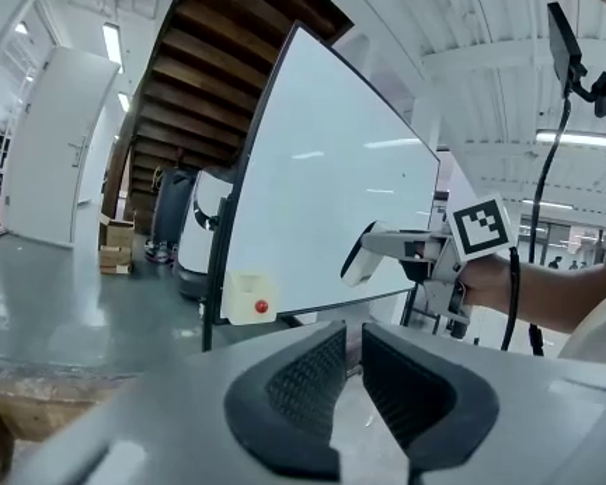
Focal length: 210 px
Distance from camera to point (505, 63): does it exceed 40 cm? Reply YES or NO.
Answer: YES
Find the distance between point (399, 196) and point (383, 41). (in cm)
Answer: ~139.1 cm
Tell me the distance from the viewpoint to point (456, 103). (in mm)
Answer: ~1749 mm
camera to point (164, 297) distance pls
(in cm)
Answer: ~159.9 cm
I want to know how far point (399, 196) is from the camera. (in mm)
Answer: ~934 mm
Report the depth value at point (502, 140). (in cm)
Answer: ~200.2 cm
